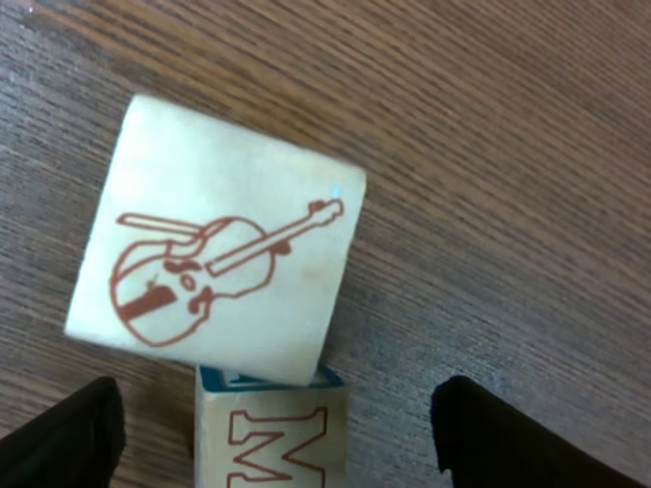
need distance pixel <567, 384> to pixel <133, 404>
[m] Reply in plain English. Taking depth into account, pixel <567, 384> and pixel <133, 404> are 0.131 m apart.
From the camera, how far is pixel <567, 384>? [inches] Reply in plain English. Seen from the camera, pixel <567, 384> lies at a depth of 5.8 in.
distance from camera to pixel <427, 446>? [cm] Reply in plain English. Pixel <427, 446> sits 13.1 cm from the camera.
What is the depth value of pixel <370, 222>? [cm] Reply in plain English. The distance between the lens and pixel <370, 222> is 12.4 cm.
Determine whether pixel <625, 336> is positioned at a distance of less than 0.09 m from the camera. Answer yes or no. No.
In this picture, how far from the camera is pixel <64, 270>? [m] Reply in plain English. Pixel <64, 270> is at a depth of 0.099 m.
